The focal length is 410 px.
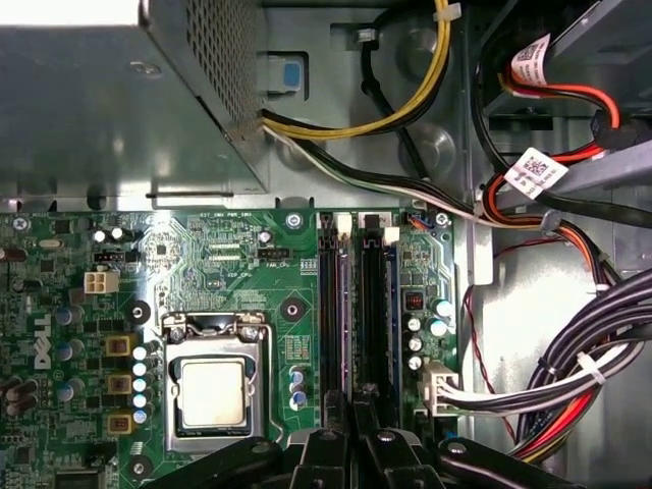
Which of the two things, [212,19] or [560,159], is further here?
[560,159]

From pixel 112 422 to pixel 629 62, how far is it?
0.868 feet

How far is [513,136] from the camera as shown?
0.21m

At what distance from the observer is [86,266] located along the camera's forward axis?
0.642 feet

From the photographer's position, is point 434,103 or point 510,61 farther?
point 434,103

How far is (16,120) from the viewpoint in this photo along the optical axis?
0.312 ft

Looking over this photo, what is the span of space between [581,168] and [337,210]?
0.11m

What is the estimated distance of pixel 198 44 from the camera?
0.277 ft

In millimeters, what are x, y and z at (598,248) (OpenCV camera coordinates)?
(116, -1, 169)

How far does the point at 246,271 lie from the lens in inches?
7.79

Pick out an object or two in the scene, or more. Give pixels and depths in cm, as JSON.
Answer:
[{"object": "CPU socket", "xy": [212, 391], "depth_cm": 19.0}, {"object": "motherboard", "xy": [234, 276], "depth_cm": 19.8}]

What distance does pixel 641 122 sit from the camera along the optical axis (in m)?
0.13

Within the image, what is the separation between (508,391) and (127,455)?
0.20 meters

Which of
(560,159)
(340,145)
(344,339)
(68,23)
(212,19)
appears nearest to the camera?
(68,23)

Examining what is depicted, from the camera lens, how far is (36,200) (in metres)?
0.20

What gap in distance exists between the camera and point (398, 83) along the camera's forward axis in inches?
8.40

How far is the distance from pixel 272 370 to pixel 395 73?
165mm

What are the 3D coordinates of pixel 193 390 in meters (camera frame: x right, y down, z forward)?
(-0.062, 0.066, 0.190)
